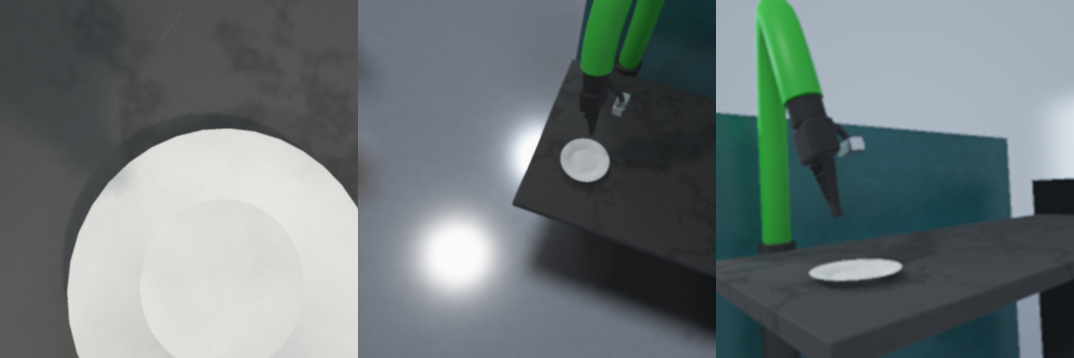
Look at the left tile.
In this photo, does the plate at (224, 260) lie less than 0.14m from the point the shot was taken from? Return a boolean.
False

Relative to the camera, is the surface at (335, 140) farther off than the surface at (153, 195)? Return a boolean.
True

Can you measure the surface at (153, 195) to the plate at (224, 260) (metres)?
0.045

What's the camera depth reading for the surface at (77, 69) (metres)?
0.196

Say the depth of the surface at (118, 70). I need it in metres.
0.200

